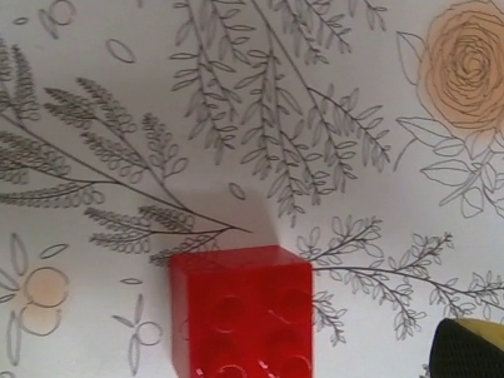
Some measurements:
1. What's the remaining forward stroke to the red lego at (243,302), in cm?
The approach-axis offset between the TCP and the red lego at (243,302) is 1.7 cm.
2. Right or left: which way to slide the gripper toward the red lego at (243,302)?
Compared with the jaws, the red lego at (243,302) is off to the right.
